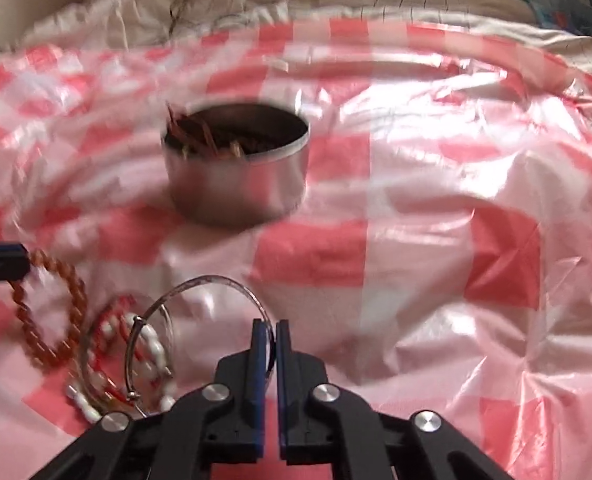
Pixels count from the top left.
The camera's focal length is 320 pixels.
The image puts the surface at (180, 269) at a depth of 6.3 in.
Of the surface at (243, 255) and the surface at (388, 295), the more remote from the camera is the surface at (243, 255).
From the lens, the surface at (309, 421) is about 2.8 in away.
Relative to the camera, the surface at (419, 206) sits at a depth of 6.8 in.
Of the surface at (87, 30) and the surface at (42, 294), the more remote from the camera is the surface at (87, 30).
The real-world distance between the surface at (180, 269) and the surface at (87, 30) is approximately 26.1 in.
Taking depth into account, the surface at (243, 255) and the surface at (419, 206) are 4.0 in apart.
